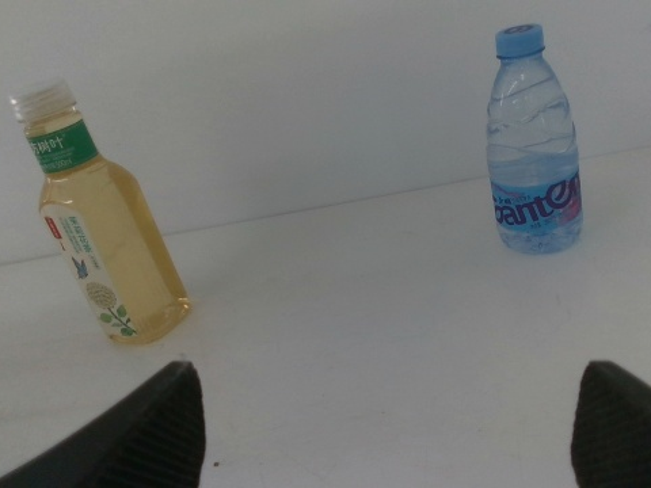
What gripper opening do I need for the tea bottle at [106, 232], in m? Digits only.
0.070

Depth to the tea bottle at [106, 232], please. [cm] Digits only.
44.5

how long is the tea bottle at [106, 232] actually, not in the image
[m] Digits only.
0.200

